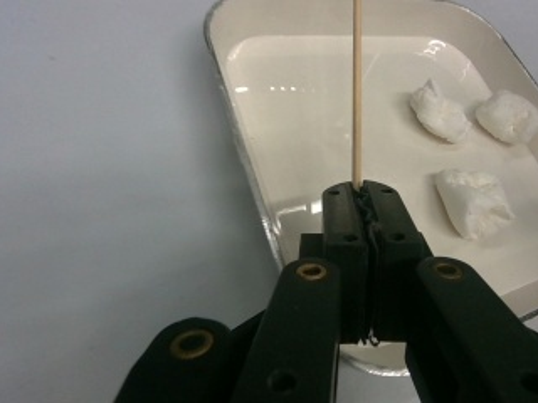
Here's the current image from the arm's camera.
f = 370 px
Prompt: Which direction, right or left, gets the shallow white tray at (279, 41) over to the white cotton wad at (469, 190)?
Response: right

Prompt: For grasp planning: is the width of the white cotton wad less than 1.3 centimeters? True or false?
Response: false

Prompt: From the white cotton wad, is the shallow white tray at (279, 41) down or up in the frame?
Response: up

